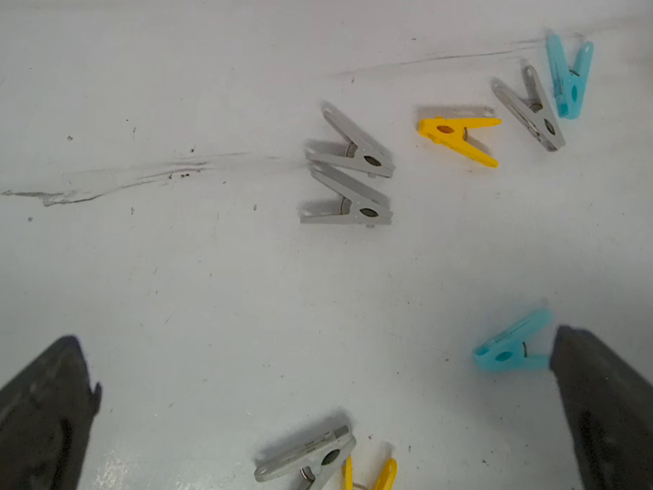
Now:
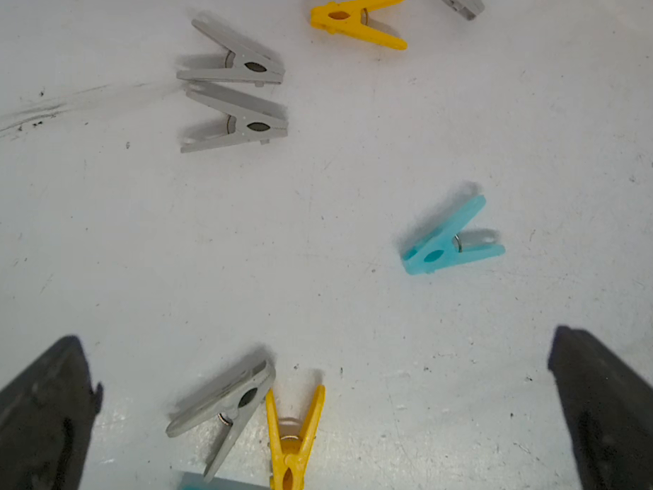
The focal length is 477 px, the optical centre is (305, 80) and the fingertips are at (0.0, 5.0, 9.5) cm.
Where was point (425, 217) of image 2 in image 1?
[496, 319]
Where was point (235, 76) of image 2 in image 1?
[353, 165]
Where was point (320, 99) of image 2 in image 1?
[419, 197]
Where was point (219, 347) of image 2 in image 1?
[307, 405]
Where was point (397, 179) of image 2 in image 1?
[476, 280]
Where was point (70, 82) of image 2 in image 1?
[216, 145]
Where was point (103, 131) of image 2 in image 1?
[237, 191]
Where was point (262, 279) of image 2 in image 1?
[351, 349]
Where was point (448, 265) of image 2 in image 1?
[513, 367]
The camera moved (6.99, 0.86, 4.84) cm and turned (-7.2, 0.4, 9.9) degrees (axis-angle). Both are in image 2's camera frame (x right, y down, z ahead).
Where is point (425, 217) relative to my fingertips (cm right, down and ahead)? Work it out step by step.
In image 1: (496, 319)
Lens distortion: small
With the camera's turn undone = (496, 319) rotated by (7.2, -0.4, -9.9) degrees = (514, 214)
Parallax in x = 514 − 425 = 89 px
Pixels from centre = 514 − 305 = 209 px
Depth = (focal length × move right − pixels from centre × move ahead) ÷ parallax = (477 × 6.99 − 209 × 4.84) ÷ 89 = (3334.23 − 1011.56) ÷ 89 = 2322.67 ÷ 89 = 26.1 cm
Right of the camera ≈ 6.5 cm
Down from the camera ≈ 7.0 cm
Offset = (right, down, depth) − fingertips = (6.5, 7.0, 26.1) − (0.0, 5.0, 9.5) = (6.5, 2.0, 16.6) cm
Between the fingers? no
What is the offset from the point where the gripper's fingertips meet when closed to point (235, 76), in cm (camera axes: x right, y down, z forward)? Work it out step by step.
In image 1: (353, 165)
Lens distortion: small
With the camera's turn undone = (353, 165) rotated by (7.2, -0.4, -9.9) degrees = (358, 95)
Parallax in x = 358 − 235 = 123 px
Pixels from centre = 358 − 305 = 53 px
Depth = (focal length × move right − pixels from centre × move ahead) ÷ parallax = (477 × 6.99 − 53 × 4.84) ÷ 123 = (3334.23 − 256.52) ÷ 123 = 3077.71 ÷ 123 = 25.0 cm
Right of the camera = (x − centre x) × depth ÷ focal length = (235 − 305) × 25.0 ÷ 477 = -3.7 cm
Down from the camera = (y − centre y) × depth ÷ focal length = (76 − 80) × 25.0 ÷ 477 = -0.2 cm
Offset = (right, down, depth) − fingertips = (-3.7, -0.2, 25.0) − (0.0, 5.0, 9.5) = (-3.7, -5.2, 15.5) cm
Between the fingers? no
